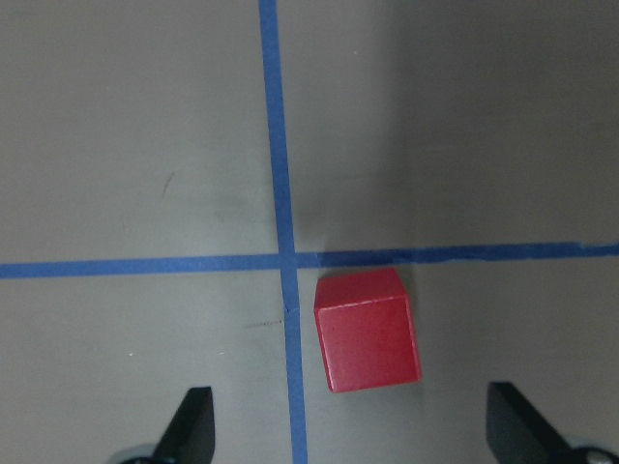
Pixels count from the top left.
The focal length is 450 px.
[request] Depth comparison between the spot at pixel (558, 444) and the spot at pixel (513, 199): which is farther?
A) the spot at pixel (513, 199)
B) the spot at pixel (558, 444)
[reply] A
[request] Which sits in front relative to the camera, the spot at pixel (453, 146) or the spot at pixel (507, 440)?
A) the spot at pixel (507, 440)
B) the spot at pixel (453, 146)
[reply] A
[request] Range to the spot at pixel (406, 57)?
A) 24.5 cm
B) 12.0 cm
[reply] A
[request] Is the spot at pixel (13, 342) at less than 20 cm from the camera?
A) Yes
B) No
[reply] B
